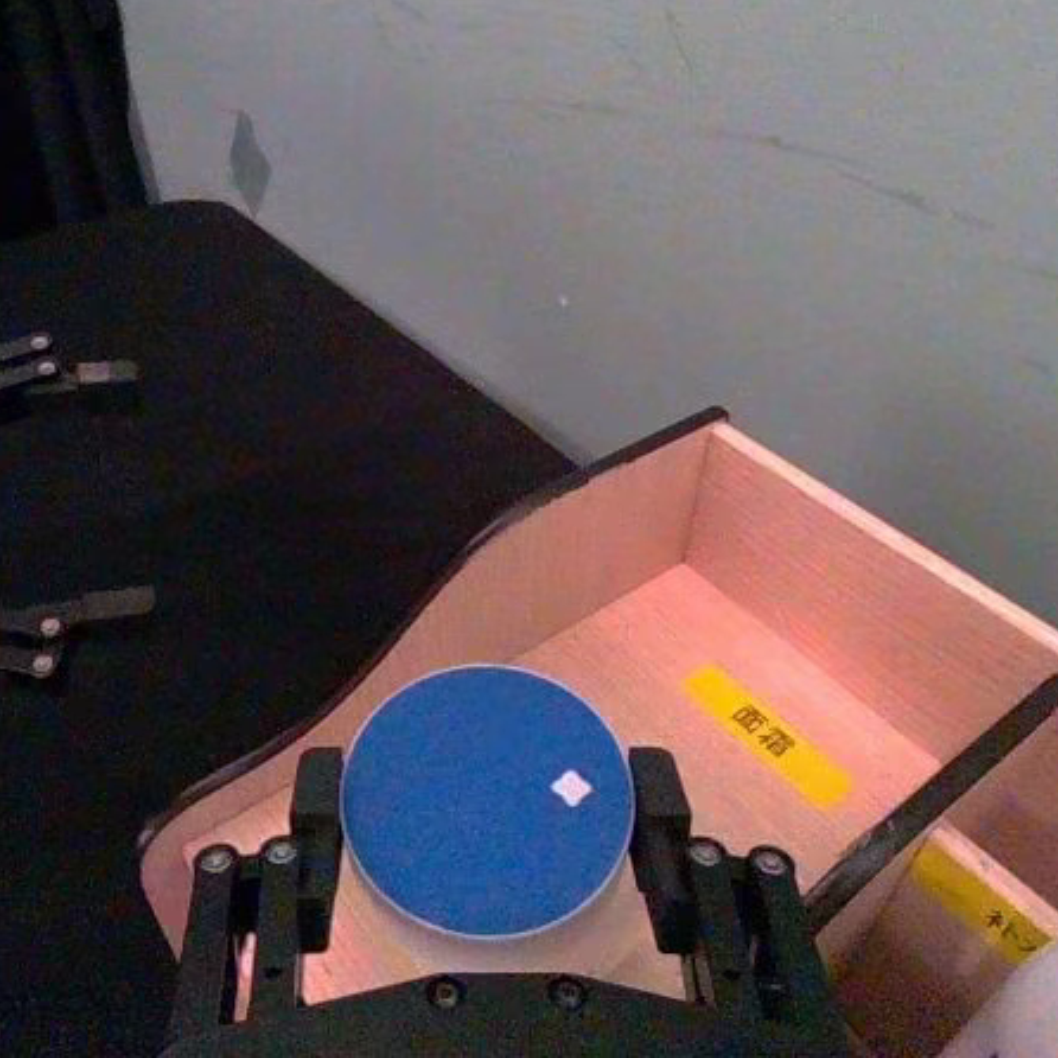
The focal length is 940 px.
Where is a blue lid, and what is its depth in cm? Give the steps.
Pixel: (487, 802)
Edges: (342, 802), (632, 802)
Size in pixels = 632 - 342 = 290 px
Real size: about 4.7 cm
Depth = focal length * real size / size in pixels = 940 * 4.7 / 290 = 15.2 cm
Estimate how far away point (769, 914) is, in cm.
12.8
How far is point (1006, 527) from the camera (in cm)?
30.3
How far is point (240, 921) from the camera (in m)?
0.131
